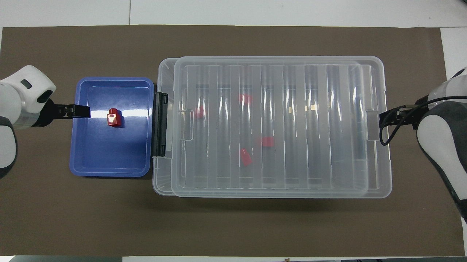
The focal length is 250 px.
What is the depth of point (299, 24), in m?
0.904
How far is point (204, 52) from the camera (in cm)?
88.8
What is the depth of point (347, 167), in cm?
66.6
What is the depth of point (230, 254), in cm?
81.2
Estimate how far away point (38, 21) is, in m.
0.918
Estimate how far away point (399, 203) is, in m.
0.833
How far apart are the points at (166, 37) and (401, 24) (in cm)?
85.4
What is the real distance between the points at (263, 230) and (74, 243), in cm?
61.5
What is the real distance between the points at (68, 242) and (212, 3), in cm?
95.7
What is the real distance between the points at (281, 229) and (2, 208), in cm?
92.1
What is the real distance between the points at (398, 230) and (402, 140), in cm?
29.9
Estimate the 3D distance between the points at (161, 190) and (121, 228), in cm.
27.0
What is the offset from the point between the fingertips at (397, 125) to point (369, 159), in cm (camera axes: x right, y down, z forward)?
-7.6, 9.3, 0.0
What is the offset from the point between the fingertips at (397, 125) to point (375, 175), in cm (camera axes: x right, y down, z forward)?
-6.7, 13.4, -1.4
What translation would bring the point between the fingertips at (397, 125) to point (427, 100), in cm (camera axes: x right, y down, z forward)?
-3.4, -4.9, -15.0
